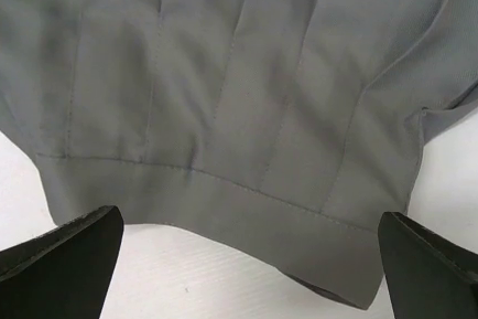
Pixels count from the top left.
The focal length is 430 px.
Query: The gripper needs to line up with the cloth at 224,71; what side-to-side move does that take, in centimeters?
Result: left: 2.0
Query: Question for the scene: gripper goes 30 cm ahead in its facing direction — is the cloth at 224,71 still beyond it?
Result: No.
